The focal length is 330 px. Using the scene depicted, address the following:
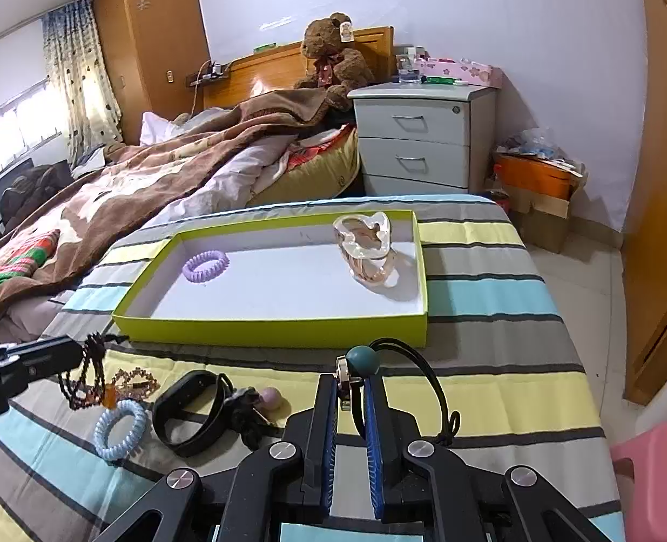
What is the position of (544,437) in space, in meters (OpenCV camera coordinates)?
(0.124, 0.095, 0.149)

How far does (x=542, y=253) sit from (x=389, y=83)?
33.28 inches

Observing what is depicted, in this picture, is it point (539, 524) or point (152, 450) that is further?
point (152, 450)

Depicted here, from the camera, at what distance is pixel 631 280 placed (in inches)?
30.76

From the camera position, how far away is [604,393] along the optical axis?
23.25 inches

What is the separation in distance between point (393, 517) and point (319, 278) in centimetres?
25.0

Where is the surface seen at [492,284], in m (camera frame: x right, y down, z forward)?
(0.136, 0.009, 0.264)

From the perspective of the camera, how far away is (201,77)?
71.23 inches

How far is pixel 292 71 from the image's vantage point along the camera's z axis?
1.535 m

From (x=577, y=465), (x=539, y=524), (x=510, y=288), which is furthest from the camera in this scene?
(x=510, y=288)

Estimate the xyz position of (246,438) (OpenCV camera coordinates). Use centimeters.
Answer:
(-5.3, 9.9, 17.6)

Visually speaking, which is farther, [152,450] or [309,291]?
[309,291]

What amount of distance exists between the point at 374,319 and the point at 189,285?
0.709 feet

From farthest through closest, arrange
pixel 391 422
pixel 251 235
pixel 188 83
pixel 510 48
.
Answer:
pixel 188 83, pixel 510 48, pixel 251 235, pixel 391 422

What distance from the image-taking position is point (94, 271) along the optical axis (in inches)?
16.50

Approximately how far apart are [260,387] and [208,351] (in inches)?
2.50

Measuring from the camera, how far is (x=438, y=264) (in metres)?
0.298

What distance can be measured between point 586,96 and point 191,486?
56.97 inches

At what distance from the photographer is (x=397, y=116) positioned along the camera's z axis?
0.947m

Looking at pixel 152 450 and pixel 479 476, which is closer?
pixel 479 476

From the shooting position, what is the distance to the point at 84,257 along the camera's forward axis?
0.582m

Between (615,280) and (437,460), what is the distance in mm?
1299

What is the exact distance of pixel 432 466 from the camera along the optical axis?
0.219 feet
